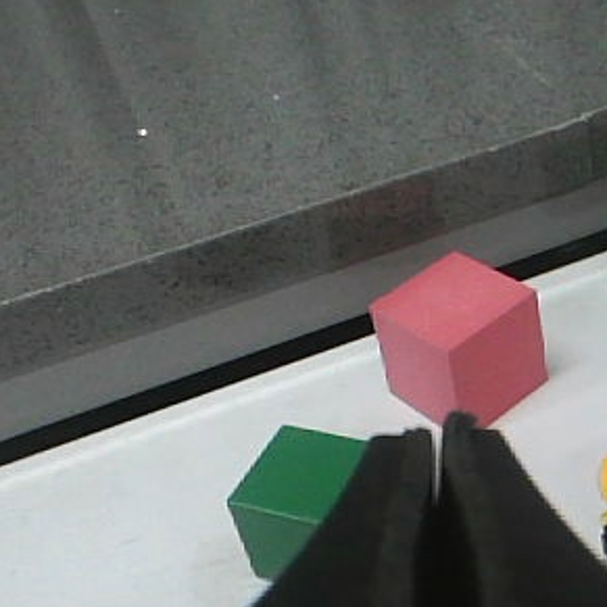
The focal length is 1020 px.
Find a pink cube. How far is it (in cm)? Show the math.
Position in the image: (457, 328)
Endpoints: (420, 274), (506, 408)
Span in the image = sqrt((506 - 420)^2 + (408 - 274)^2) = 159 px
True span: about 8.0 cm
Depth = focal length * true span / span in the image = 1020 * 8.0 / 159 = 51.3 cm
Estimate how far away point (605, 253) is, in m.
0.618
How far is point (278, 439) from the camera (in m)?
0.458
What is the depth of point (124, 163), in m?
0.614
